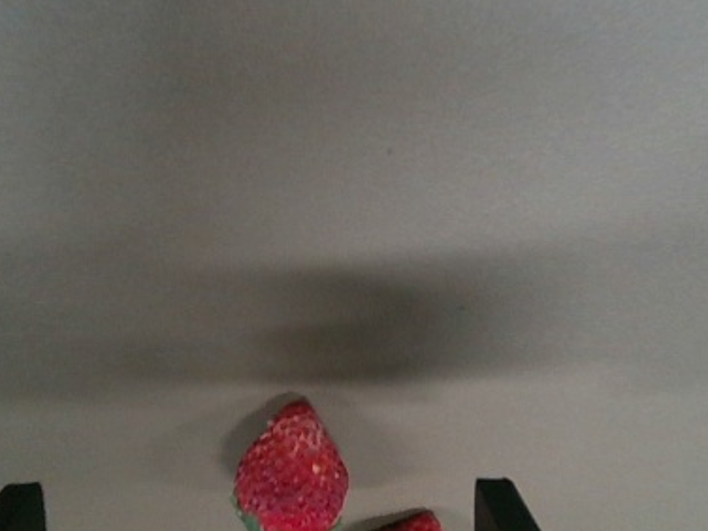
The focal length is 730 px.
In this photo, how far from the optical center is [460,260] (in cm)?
18.4

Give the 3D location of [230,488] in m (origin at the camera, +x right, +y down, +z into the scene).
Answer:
(-0.039, 0.069, 0.227)

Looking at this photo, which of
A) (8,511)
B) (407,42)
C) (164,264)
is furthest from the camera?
(164,264)

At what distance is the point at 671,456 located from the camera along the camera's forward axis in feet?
0.722

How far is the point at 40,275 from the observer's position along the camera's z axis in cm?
18.5

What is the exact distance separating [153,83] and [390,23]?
5.4 cm

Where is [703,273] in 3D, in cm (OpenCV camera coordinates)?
(8.7, 0.2, 18.7)

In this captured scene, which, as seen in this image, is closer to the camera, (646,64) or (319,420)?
(646,64)

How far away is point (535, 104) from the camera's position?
0.535 feet

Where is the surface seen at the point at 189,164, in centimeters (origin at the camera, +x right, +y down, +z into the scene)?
(-3.9, -2.4, 16.9)

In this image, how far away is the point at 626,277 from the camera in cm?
18.7

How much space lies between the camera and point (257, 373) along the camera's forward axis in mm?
203

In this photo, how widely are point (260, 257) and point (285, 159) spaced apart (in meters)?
0.028

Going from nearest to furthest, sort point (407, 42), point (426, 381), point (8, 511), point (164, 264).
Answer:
point (8, 511) → point (407, 42) → point (164, 264) → point (426, 381)

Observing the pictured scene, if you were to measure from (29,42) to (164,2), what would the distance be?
32 millimetres

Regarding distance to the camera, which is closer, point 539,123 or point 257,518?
point 539,123

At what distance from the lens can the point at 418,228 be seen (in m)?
0.179

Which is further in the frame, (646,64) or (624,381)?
(624,381)

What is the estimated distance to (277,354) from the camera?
19.9 centimetres

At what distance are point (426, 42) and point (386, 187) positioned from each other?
35mm

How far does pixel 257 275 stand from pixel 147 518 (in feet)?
0.333

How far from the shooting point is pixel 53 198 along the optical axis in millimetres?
173
